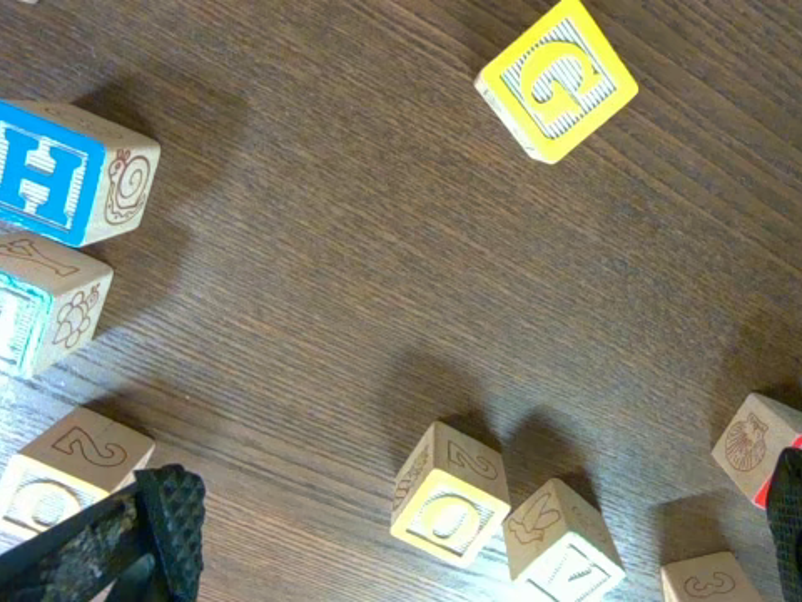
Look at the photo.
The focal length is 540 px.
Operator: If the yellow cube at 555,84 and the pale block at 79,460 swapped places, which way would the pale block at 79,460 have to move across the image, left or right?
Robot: Right.
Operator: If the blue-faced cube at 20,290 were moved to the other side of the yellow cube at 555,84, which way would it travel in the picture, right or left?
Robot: Right.
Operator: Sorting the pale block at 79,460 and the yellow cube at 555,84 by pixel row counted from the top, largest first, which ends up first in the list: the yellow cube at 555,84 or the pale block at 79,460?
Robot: The pale block.
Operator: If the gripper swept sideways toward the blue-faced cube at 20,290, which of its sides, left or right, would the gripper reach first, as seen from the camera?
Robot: Right.
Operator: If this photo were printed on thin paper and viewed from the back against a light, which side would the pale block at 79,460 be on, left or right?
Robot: Right.
